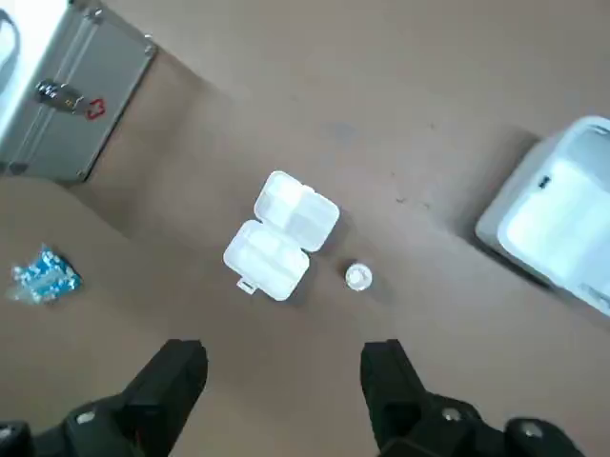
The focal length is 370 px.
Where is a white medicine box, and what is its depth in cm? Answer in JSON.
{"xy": [297, 218], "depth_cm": 50.1}
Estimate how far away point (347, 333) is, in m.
0.51
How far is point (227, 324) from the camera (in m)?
0.55
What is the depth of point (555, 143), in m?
0.36
